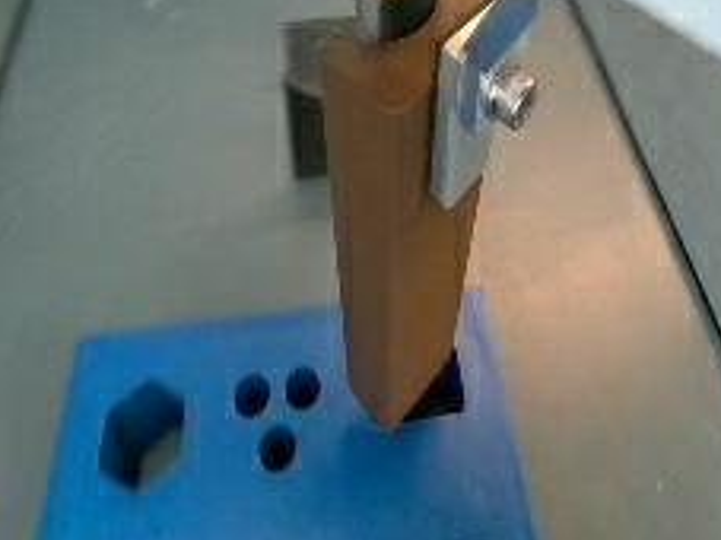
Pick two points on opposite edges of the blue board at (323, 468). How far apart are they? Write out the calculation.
True span ≈ 22.7 cm
Edge pixels: (55, 468), (516, 468)
Apparent span = 516 − 55 = 461 px
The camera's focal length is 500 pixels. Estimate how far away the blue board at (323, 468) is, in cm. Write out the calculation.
Distance from the camera = focal length × true span / apparent span = 500 × 22.7 / 461 = 24.6 cm
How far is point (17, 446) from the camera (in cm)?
29.3
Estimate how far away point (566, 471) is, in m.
0.30
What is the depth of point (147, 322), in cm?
33.2
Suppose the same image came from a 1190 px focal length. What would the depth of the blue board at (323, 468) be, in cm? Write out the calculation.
Distance from the camera = focal length × true span / apparent span = 1190 × 22.7 / 461 = 58.6 cm
